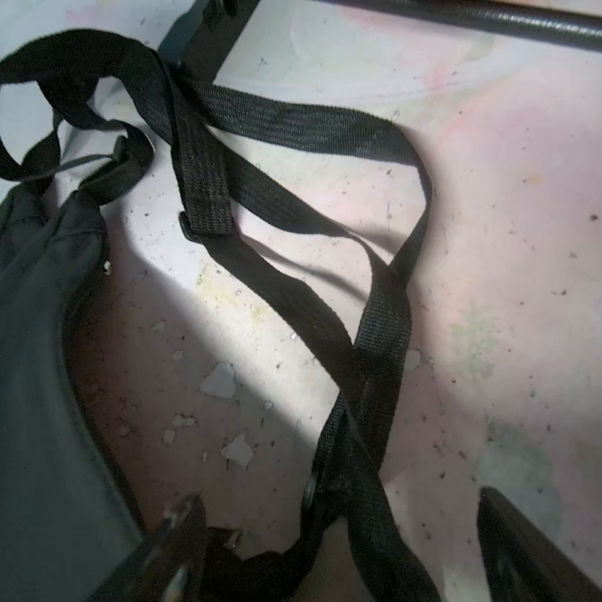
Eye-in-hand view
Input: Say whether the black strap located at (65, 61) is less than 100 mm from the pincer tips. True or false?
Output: False
